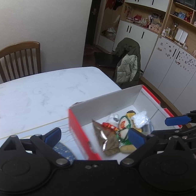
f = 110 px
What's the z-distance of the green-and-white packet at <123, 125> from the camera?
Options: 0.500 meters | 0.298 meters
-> 0.298 meters
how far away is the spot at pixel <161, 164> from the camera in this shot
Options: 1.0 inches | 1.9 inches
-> 1.9 inches
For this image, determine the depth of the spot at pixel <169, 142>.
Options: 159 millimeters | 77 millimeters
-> 77 millimeters
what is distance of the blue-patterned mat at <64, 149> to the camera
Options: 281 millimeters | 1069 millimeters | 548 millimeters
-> 281 millimeters
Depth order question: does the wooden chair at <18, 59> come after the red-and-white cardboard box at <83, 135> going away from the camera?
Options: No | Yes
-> Yes
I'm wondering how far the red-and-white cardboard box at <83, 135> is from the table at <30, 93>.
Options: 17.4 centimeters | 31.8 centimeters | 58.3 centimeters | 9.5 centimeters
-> 31.8 centimeters
